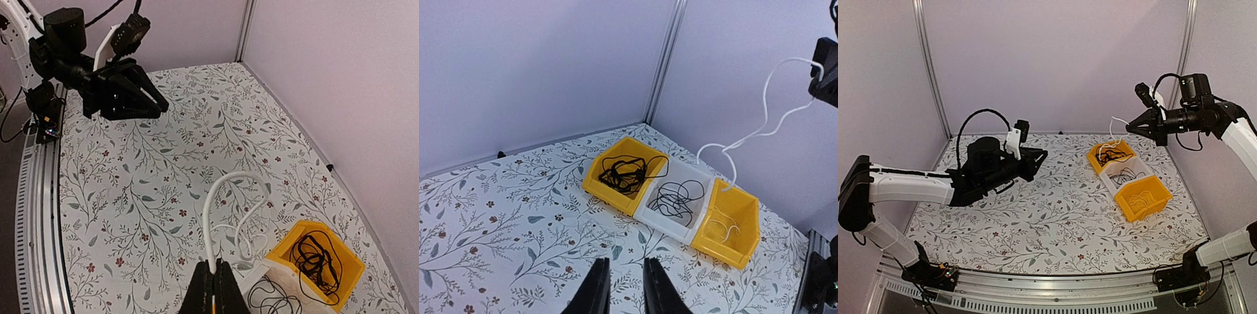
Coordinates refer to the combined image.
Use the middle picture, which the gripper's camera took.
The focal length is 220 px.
Is the white bin seen at x=694, y=176 right of the gripper or left of it?
Right
What is the projected distance from the fingertips to the white bin seen at x=694, y=176 along the approach direction? A rough figure will do.
~37cm
